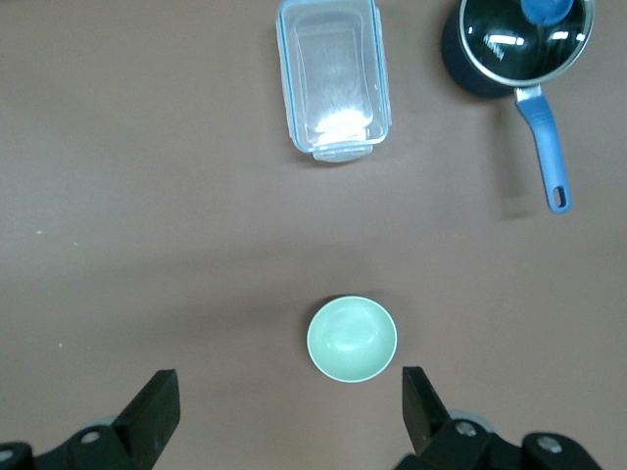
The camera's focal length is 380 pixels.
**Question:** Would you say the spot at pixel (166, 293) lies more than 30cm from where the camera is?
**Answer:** Yes

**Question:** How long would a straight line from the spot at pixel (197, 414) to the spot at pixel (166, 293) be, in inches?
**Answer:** Roughly 8.3in

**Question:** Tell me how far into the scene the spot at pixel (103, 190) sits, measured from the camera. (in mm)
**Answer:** Roughly 584mm

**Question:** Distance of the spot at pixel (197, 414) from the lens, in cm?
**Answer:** Roughly 62.5cm

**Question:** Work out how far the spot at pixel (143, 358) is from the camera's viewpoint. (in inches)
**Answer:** Roughly 24.2in

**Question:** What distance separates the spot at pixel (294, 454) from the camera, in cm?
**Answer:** Roughly 63.3cm

